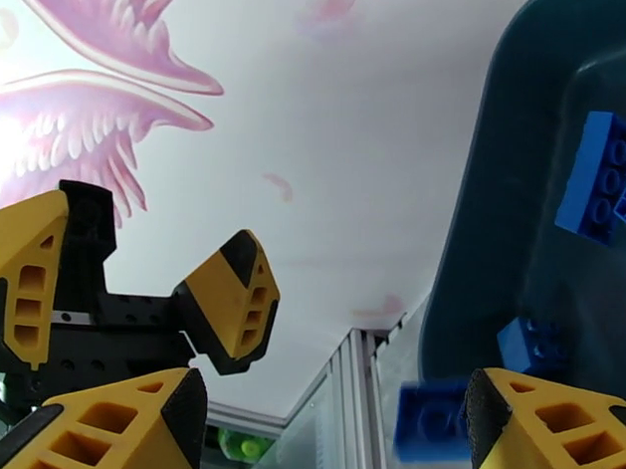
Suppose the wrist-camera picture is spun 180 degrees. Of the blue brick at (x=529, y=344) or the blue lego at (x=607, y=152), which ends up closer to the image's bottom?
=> The blue lego
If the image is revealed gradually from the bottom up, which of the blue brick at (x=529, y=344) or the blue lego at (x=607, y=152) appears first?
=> The blue brick
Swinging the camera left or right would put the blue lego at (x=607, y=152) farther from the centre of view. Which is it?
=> Left
